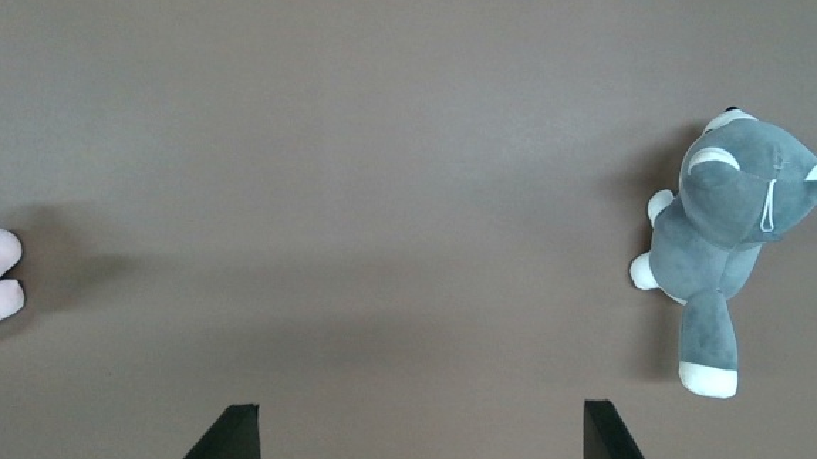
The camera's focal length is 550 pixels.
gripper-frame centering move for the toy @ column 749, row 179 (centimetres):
right by 25.8, then up by 5.0
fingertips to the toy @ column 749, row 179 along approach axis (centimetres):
30.1
